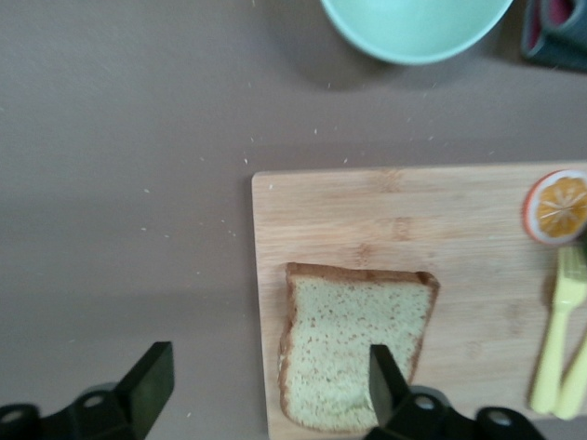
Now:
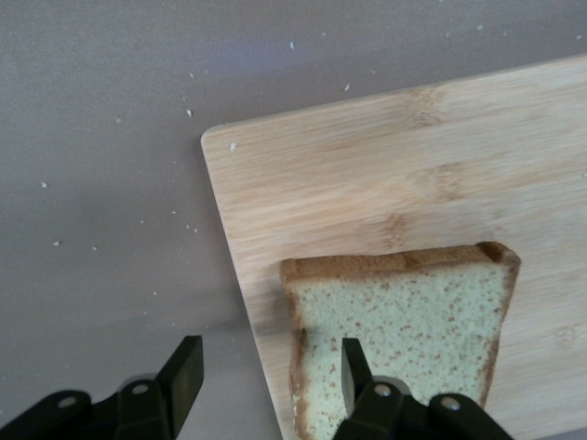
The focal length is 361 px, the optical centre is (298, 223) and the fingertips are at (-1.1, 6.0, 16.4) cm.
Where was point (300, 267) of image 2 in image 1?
[299, 267]
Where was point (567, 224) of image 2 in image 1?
[477, 268]
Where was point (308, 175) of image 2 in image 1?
[313, 211]
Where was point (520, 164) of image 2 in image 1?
[447, 224]
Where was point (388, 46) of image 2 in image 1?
[373, 141]
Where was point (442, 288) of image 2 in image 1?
[388, 296]
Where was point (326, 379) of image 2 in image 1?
[304, 346]
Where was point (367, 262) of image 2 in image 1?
[342, 272]
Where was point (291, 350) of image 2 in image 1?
[284, 324]
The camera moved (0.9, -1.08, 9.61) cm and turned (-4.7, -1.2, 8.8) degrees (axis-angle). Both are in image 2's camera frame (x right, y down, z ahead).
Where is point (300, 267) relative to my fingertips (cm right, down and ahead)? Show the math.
In image 1: (299, 267)
Lens distortion: small
With the camera's turn undone = (299, 267) rotated by (4.7, 1.2, -8.8) degrees = (311, 236)
Disparity in y = 236 − 267 = -31 px
Pixels from centre = 236 − 223 = 13 px
Depth = (focal length × move down − pixels from centre × move ahead) ÷ disparity = (361 × (-1.08) − 13 × 9.61) ÷ (-31) = (-389.88 − 124.93) ÷ (-31) = -514.81 ÷ (-31) = 16.6 cm
Right of the camera = (x − centre x) × depth ÷ focal length = (300 − 298) × 16.6 ÷ 361 = 0.1 cm
Down from the camera = (y − centre y) × depth ÷ focal length = (267 − 223) × 16.6 ÷ 361 = 2.0 cm
From the fingertips = (right, down, depth) − fingertips = (0.1, 2.0, 16.6) − (-1.1, 6.0, 16.4) = (1.2, -4.0, 0.2) cm
Between the fingers? no
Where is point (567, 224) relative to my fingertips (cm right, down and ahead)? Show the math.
In image 1: (477, 268)
Lens distortion: small
With the camera's turn undone = (477, 268) rotated by (4.7, 1.2, -8.8) degrees = (488, 210)
Disparity in x = 488 − 567 = -79 px
Pixels from centre = 488 − 298 = 190 px
Depth = (focal length × move right − pixels from centre × move ahead) ÷ disparity = (361 × 0.9 − 190 × 9.61) ÷ (-79) = (324.9 − 1825.9) ÷ (-79) = -1501 ÷ (-79) = 19.0 cm
Right of the camera ≈ 14.4 cm
Down from the camera ≈ 0.0 cm
From the fingertips = (right, down, depth) − fingertips = (14.4, 0.0, 19.0) − (-1.1, 6.0, 16.4) = (15.5, -6.0, 2.6) cm
Between the fingers? no
